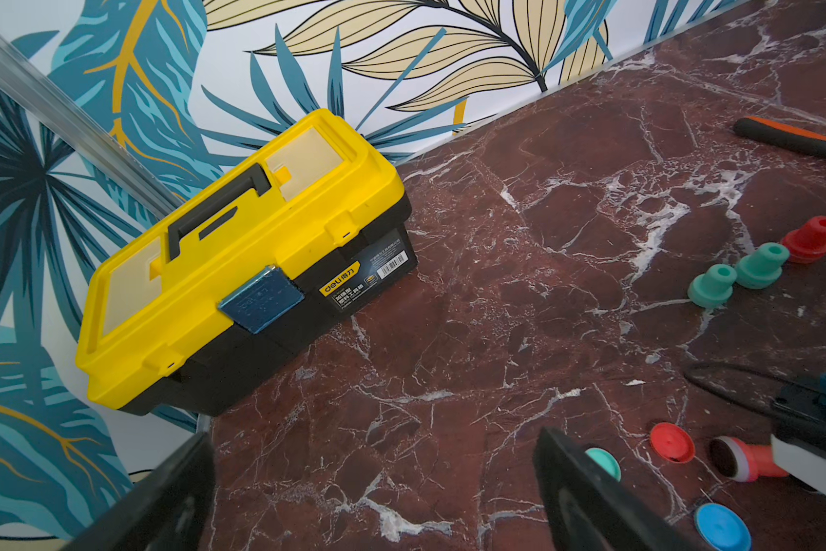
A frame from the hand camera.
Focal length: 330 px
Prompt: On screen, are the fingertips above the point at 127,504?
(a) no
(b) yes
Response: (b) yes

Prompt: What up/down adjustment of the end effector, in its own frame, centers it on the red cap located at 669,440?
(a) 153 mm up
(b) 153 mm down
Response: (b) 153 mm down

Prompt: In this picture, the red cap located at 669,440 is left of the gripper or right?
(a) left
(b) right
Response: (b) right

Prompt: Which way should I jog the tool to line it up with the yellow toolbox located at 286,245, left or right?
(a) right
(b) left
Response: (b) left

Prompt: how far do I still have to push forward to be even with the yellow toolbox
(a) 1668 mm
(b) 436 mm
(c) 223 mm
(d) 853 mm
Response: (c) 223 mm

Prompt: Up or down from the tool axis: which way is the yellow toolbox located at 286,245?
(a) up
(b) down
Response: (b) down

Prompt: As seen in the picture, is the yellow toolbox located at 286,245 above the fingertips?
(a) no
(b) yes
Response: (b) yes

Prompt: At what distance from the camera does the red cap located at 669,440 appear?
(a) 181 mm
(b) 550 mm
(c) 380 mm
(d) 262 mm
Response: (d) 262 mm

